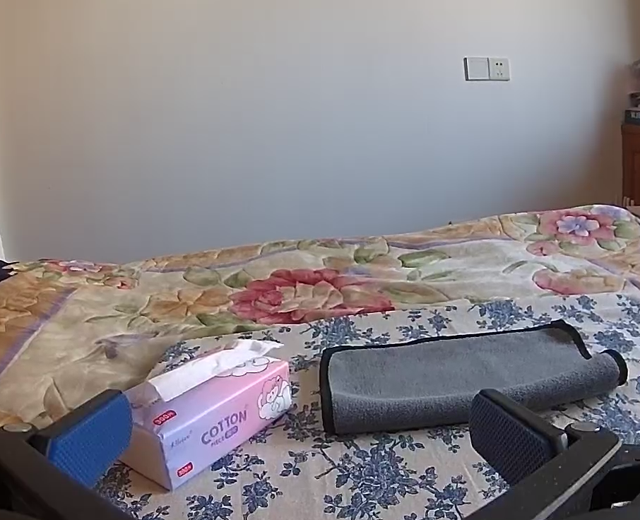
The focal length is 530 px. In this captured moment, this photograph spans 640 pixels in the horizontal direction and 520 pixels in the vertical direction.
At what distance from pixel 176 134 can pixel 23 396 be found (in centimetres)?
137.3

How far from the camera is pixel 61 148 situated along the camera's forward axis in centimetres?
176.1

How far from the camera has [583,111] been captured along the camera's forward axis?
70.49 inches

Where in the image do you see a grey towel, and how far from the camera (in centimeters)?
(455, 374), 51.8 centimeters

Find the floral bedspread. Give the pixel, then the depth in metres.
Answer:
(299, 278), 0.960 metres

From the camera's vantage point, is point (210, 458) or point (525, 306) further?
point (525, 306)

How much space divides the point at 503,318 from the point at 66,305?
69.7cm

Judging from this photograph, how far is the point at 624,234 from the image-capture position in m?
1.014

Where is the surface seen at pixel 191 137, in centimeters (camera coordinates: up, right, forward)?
(43.3, -44.8, 178.1)

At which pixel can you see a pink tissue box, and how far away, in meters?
(208,423), 0.398 meters

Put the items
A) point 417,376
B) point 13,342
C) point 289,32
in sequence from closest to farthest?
point 417,376
point 13,342
point 289,32

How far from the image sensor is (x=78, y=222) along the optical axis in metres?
1.842

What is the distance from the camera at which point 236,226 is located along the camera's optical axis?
1.874m

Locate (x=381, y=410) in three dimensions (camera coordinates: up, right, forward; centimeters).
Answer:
(-12.9, 5.3, 44.0)

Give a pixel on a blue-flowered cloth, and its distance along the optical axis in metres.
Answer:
(370, 469), 0.392 metres

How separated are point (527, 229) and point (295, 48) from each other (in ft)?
3.467

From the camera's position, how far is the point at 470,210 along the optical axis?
1.885 metres

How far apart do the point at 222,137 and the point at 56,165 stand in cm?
65.0

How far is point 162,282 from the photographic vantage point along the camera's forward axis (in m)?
0.984

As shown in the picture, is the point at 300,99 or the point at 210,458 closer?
the point at 210,458

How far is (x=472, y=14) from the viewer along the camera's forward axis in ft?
5.558
